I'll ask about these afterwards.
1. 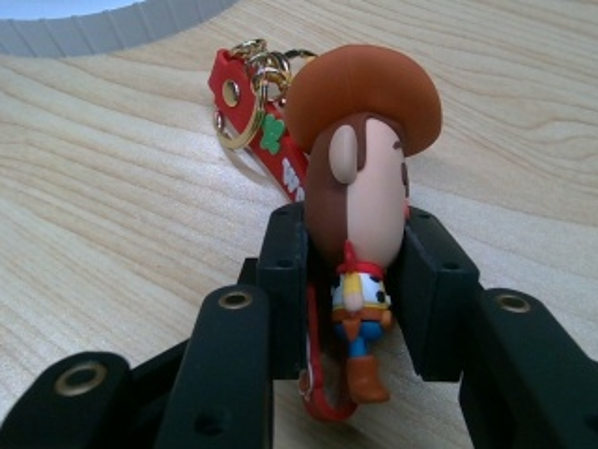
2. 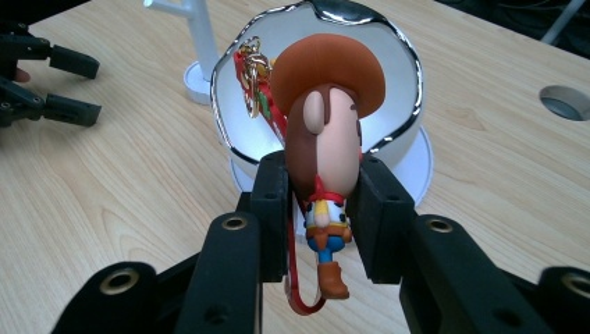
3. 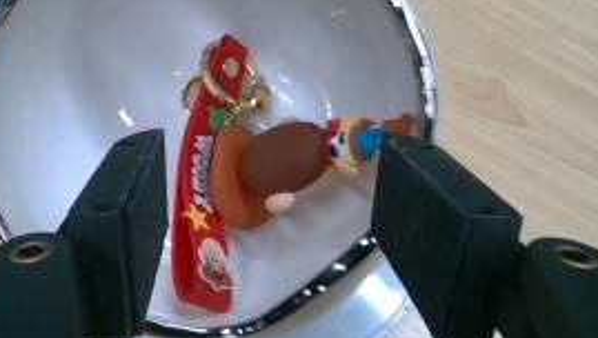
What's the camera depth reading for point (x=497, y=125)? Approximately 25.4 cm
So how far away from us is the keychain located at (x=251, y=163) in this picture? Approximately 16.6 cm
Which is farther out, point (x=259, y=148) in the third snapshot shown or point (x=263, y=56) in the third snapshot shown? Point (x=263, y=56) in the third snapshot shown
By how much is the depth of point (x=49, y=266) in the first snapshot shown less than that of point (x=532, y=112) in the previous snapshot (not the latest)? 17.6 cm
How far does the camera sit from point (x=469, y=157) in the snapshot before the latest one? Approximately 26.2 cm
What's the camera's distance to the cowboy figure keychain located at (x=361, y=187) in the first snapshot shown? Approximately 8.0 cm
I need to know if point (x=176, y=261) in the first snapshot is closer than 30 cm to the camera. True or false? True
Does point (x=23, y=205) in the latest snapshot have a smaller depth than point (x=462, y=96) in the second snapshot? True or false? True
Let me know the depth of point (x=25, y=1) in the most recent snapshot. Approximately 13.6 cm
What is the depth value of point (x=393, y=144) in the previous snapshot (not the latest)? Approximately 16.1 cm
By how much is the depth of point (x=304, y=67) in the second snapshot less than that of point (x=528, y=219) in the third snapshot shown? 14.8 cm
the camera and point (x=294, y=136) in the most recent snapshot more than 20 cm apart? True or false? False
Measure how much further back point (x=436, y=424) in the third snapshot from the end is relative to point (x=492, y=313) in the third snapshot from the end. Approximately 3.3 cm
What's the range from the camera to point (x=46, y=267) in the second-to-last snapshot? Approximately 21.6 cm
